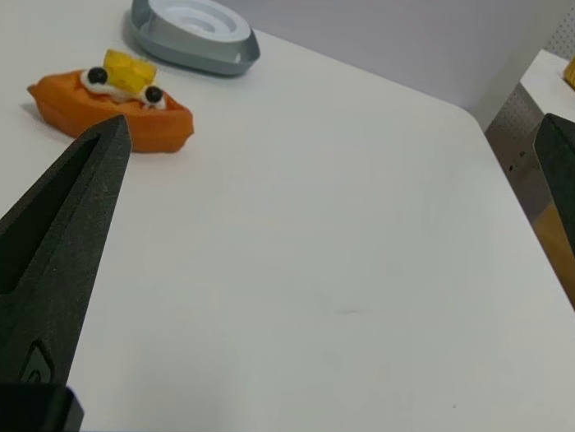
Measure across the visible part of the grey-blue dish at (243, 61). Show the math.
Actual size ≈ 13.3 cm
Opposite edges: (129, 18), (259, 47)
Size in pixels = sqrt((259 - 129)^2 + (47 - 18)^2) = 133 px
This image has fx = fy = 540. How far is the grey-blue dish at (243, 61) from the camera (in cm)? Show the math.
Depth = focal length * actual size / size in pixels = 540 * 13.3 / 133 = 54.0 cm
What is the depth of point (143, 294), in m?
0.294
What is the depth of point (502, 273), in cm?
43.6
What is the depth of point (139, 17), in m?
0.537
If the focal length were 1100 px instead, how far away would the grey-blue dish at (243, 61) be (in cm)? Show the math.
Depth = focal length * actual size / size in pixels = 1100 * 13.3 / 133 = 110.0 cm
